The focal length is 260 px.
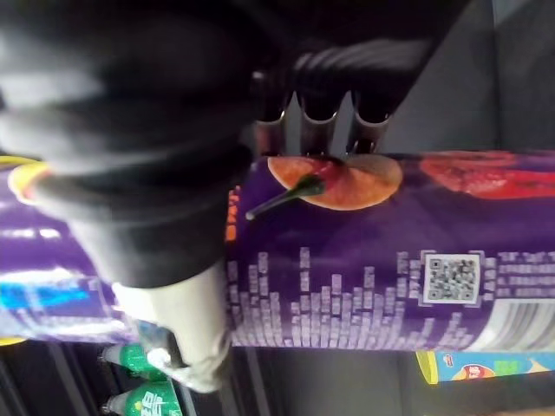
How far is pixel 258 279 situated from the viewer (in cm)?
8.1

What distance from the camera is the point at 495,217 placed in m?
0.08

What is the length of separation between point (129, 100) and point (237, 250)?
5.0cm

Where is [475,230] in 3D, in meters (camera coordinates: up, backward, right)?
(-0.003, -0.077, 0.060)

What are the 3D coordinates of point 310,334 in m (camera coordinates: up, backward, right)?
(-0.039, -0.087, 0.013)

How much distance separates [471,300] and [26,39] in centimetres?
11.3

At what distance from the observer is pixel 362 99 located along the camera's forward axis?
3.37 inches

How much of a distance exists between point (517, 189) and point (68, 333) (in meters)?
0.15

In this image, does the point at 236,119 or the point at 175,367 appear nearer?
the point at 236,119

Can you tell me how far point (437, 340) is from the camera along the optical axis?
0.08m

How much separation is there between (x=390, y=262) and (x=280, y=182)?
0.04 meters

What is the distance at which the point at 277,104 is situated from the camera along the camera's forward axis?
0.287 feet

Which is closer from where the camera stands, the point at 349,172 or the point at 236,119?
the point at 236,119

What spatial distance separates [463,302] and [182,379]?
0.284 ft

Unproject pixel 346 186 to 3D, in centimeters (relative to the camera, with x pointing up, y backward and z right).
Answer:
(1.0, -8.3, 2.4)

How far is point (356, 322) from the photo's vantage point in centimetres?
8.3

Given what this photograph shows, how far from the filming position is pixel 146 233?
0.05 m

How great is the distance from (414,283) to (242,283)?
51 millimetres

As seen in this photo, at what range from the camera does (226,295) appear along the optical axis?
0.270ft

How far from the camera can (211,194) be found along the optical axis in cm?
5.5
